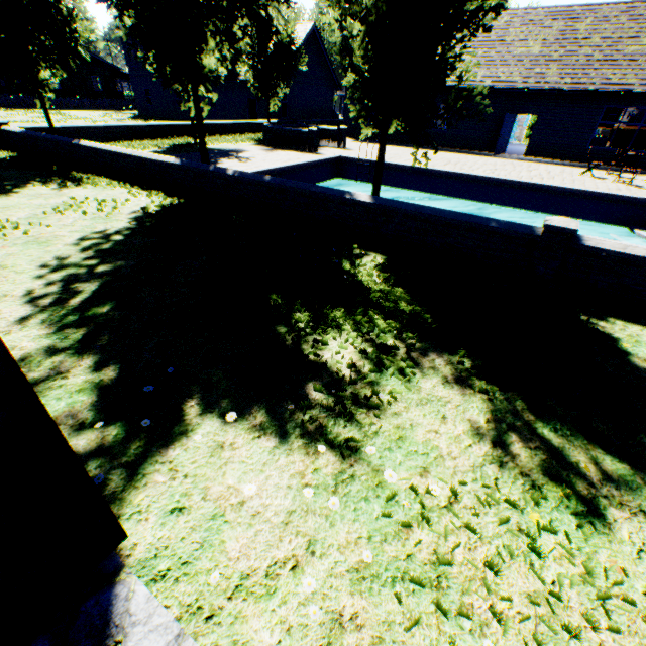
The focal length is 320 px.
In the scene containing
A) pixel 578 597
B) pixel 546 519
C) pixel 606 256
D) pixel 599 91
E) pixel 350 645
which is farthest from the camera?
pixel 599 91

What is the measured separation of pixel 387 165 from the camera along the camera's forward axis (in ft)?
50.8

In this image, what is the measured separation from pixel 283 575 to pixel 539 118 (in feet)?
83.8

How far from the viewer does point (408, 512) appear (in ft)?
7.35

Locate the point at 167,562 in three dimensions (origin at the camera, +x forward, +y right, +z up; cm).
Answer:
(193, -93, -144)

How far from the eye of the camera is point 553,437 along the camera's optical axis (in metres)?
2.82

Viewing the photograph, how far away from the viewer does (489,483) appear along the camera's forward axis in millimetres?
2438

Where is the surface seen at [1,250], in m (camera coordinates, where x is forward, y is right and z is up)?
(5.40, -5.38, 1.21)

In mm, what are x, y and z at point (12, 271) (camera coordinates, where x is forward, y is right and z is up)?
(4844, -4655, 780)

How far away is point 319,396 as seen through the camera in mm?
3082

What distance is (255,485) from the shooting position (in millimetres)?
2348

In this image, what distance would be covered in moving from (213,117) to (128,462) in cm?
3739

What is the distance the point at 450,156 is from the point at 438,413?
1982 cm

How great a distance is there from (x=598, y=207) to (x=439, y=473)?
47.6 ft

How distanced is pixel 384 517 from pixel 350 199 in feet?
18.4

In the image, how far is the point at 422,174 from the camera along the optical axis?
14.8 m

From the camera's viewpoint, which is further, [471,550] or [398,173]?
[398,173]

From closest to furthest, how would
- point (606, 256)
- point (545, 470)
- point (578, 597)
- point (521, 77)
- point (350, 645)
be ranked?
point (350, 645) → point (578, 597) → point (545, 470) → point (606, 256) → point (521, 77)

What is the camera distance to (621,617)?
183cm

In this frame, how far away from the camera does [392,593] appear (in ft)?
6.12

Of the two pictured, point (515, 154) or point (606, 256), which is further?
point (515, 154)

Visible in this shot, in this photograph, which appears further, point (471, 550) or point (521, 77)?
point (521, 77)

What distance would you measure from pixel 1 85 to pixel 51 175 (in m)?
51.4
